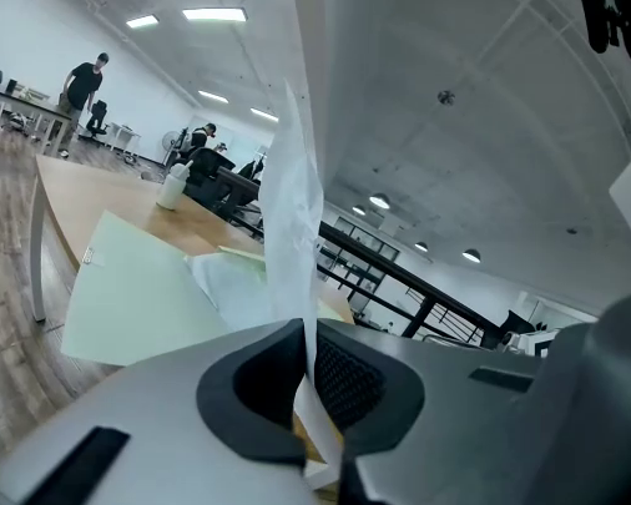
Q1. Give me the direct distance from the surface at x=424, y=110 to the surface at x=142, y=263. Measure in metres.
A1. 4.077

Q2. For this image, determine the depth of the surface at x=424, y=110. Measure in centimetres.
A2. 256.0

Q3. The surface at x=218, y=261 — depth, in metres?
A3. 0.452

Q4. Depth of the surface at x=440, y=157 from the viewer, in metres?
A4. 3.449

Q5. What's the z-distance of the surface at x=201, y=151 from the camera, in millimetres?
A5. 996

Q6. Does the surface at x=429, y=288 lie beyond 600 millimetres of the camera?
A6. Yes

